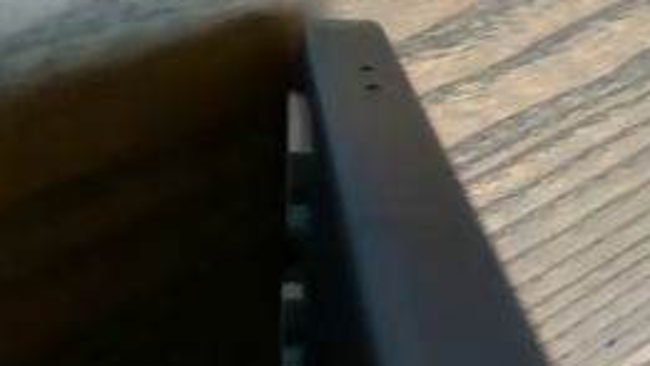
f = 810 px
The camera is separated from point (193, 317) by 0.09 m.
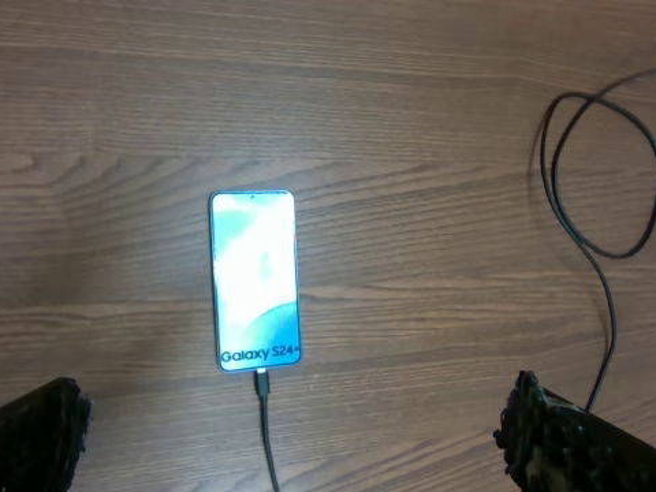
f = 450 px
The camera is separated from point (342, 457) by 0.43 m.
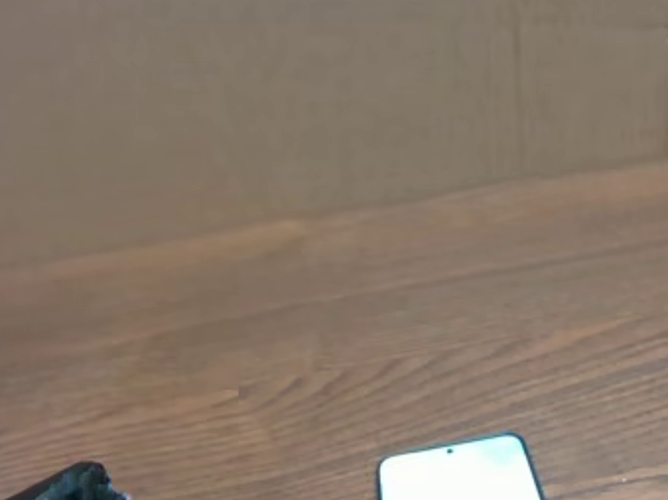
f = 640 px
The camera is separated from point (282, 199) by 0.63 m.
